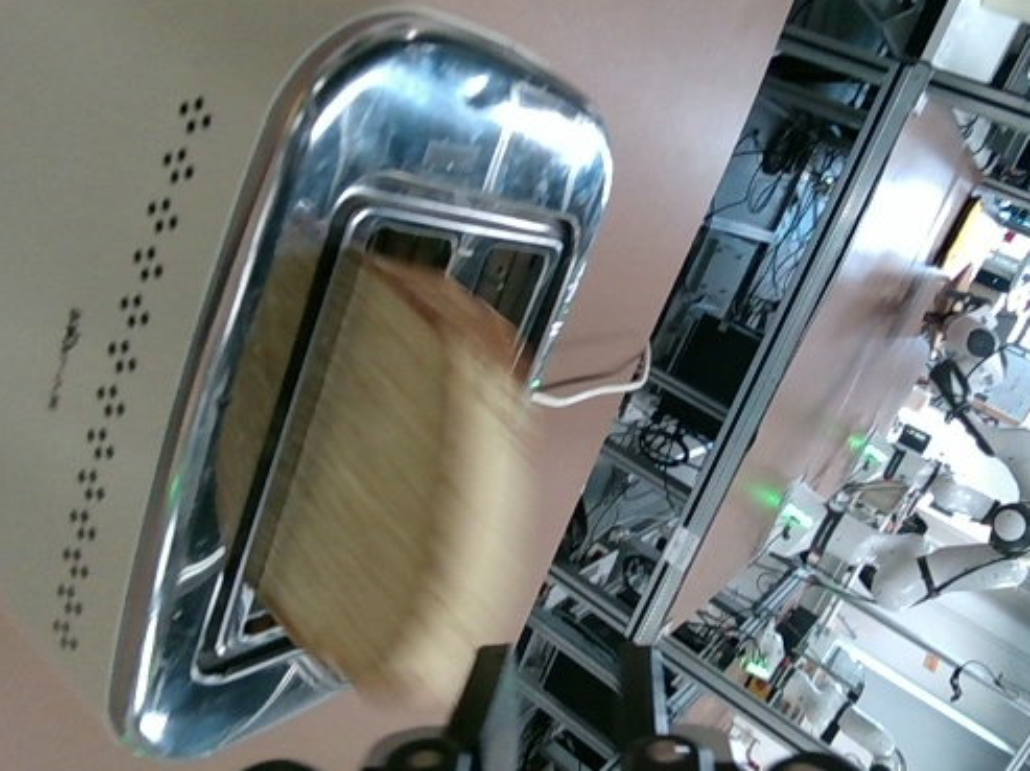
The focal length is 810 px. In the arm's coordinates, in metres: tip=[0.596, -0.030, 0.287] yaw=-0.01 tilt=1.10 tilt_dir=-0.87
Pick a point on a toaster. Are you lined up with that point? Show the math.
Toaster: pixel (186, 109)
Spot straight below the gripper: (234, 429)
Offset right in the picture ≈ 0.037 m, ignoring height (the point only appears left of the landing spot because of the viewpoint)
Offset up in the picture ≈ 0.061 m
Picture right, in the arm's axes = (cos(yaw), sin(yaw)) = (cos(-0.01), sin(-0.01)) = (1.000, -0.010)
Picture up, in the arm's axes = (-sin(yaw), cos(yaw)) = (0.010, 1.000)
Move = offset right * picture right + offset up * picture up = 0.037 * (1.000, -0.010) + 0.061 * (0.010, 1.000) = (0.038, 0.061) m
Target = tip + move = (0.596, -0.030) + (0.038, 0.061) = (0.634, 0.031) m
Distance to move = sqrt(0.038^2 + 0.061^2) = 0.072 m
Lined up (within 0.02 m)? 0.072 >= 0.02, so no
